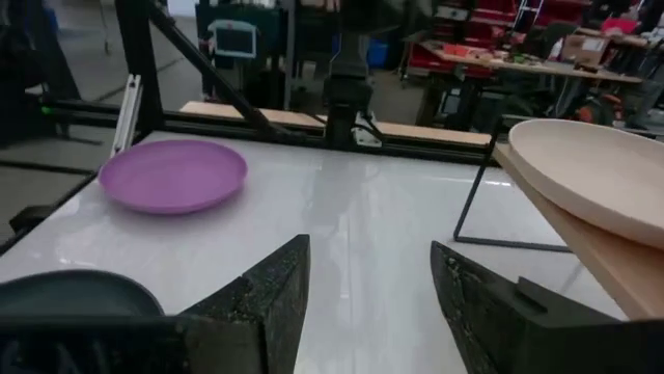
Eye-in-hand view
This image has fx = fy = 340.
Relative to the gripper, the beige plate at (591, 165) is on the right.
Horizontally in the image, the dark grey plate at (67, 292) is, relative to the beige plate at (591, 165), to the left.
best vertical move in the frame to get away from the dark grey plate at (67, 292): up
